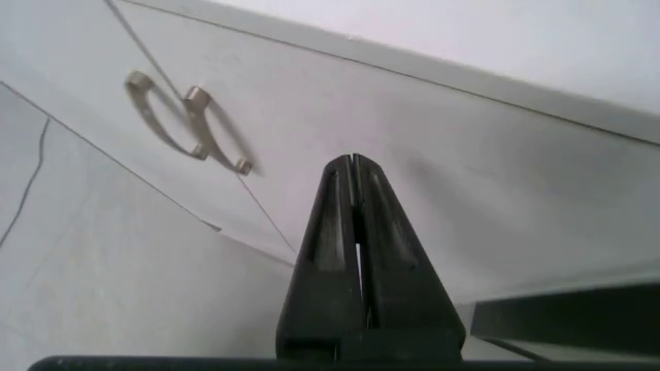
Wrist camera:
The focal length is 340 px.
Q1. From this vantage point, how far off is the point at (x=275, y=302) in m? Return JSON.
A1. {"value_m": 0.961}

